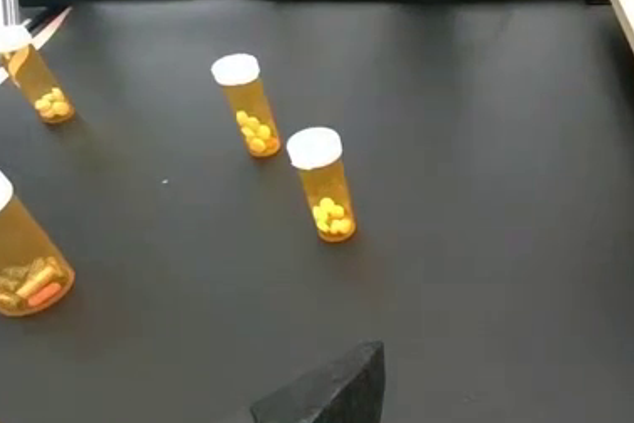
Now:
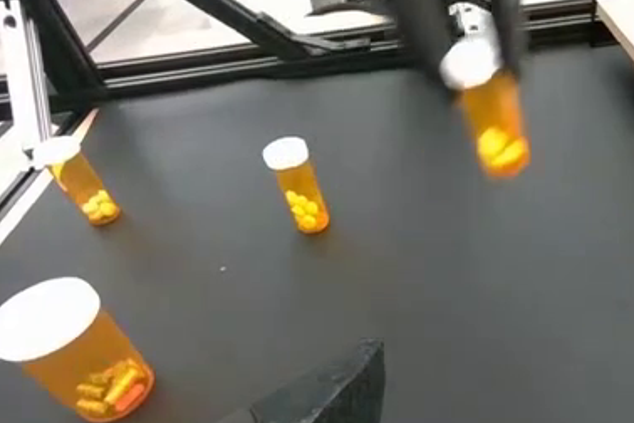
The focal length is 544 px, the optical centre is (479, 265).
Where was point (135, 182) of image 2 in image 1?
[94, 85]
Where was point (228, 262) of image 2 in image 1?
[172, 176]
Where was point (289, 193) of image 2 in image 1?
[240, 113]
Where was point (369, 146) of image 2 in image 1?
[337, 78]
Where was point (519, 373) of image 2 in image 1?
[432, 317]
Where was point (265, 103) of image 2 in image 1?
[243, 22]
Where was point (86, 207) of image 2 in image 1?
[38, 104]
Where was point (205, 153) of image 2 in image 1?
[171, 65]
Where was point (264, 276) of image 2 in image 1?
[204, 193]
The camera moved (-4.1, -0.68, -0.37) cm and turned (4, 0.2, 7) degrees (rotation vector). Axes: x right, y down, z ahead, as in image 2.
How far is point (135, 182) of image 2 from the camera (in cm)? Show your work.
Same point in image 1: (94, 85)
Lens distortion: small
Corrected for the turn = (94, 85) rotated by (-4, -0.2, -7) degrees = (81, 173)
Disparity in x = 81 - 135 = -54 px
Pixels from centre = 81 - 479 = -398 px
Depth = (focal length * move right - pixels from centre * move ahead) / disparity = (544 * (-4.1) - (-398) * (-0.37)) / (-54) = (-2230.4 - 147.26) / (-54) = -2377.66 / (-54) = 44.0 cm
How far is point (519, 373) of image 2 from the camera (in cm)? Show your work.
Same point in image 1: (432, 317)
Lens distortion: small
Corrected for the turn = (432, 317) rotated by (-4, -0.2, -7) degrees = (439, 361)
Disparity in x = 439 - 519 = -80 px
Pixels from centre = 439 - 479 = -40 px
Depth = (focal length * move right - pixels from centre * move ahead) / disparity = (544 * (-4.1) - (-40) * (-0.37)) / (-80) = (-2230.4 - 14.8) / (-80) = -2245.2 / (-80) = 28.1 cm
